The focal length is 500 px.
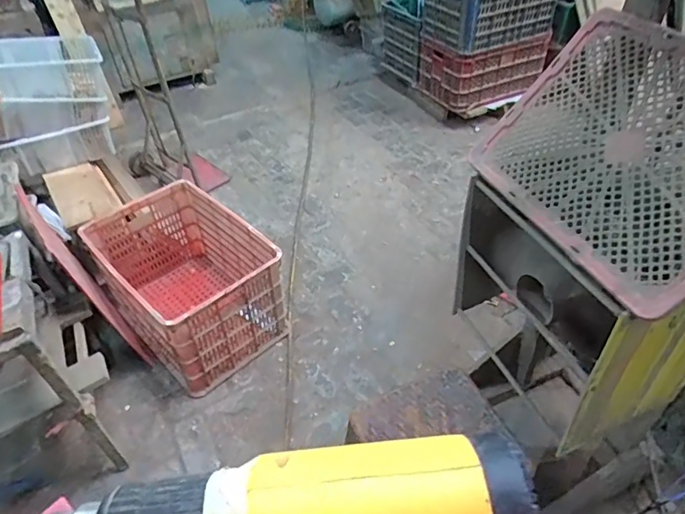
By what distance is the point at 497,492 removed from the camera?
0.780 feet

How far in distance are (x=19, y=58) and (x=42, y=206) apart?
2.377 feet

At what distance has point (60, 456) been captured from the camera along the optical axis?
59.59 inches

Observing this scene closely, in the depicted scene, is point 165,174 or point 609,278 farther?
point 165,174

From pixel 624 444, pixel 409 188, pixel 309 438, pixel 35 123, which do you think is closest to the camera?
pixel 624 444

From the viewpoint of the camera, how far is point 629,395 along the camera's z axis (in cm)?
93.5

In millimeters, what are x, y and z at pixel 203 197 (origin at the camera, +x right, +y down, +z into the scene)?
(-519, -222, 1865)

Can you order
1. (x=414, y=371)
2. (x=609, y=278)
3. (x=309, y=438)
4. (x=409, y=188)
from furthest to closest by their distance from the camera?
(x=409, y=188), (x=414, y=371), (x=309, y=438), (x=609, y=278)

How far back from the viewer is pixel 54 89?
188.7 cm

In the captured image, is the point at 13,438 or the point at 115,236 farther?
the point at 115,236

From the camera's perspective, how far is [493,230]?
1.033 meters

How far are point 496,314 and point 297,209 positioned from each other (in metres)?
1.048

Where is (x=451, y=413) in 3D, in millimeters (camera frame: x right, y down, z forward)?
(228, 327, 1041)

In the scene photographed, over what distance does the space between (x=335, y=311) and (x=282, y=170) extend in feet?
3.573

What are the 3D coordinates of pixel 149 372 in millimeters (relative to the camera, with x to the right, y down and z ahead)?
(-682, 407, 1761)

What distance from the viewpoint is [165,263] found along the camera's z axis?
6.766 ft

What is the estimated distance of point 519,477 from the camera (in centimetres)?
24.3

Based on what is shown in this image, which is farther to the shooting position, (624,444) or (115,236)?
(115,236)

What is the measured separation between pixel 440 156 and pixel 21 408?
2.276m

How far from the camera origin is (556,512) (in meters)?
1.264

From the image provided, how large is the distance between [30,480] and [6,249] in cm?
69.3

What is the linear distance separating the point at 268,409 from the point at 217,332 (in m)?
0.306

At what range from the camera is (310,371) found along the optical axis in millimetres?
1717
